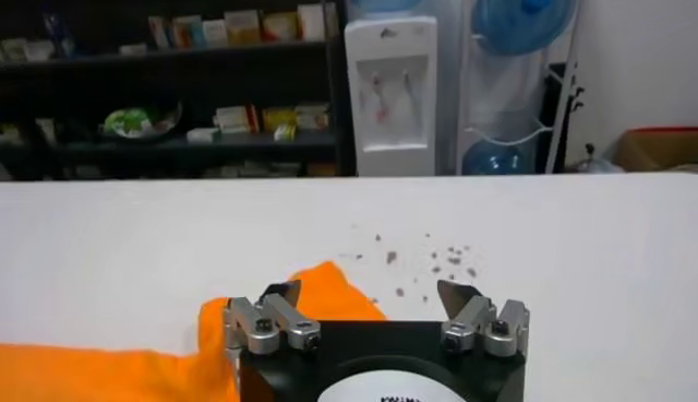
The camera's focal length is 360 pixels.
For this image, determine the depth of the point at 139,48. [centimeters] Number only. 158.1
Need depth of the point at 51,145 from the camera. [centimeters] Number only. 168.2
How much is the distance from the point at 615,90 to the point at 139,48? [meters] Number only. 2.076
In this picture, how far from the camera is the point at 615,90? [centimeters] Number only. 149.1
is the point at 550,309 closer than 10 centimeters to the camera no
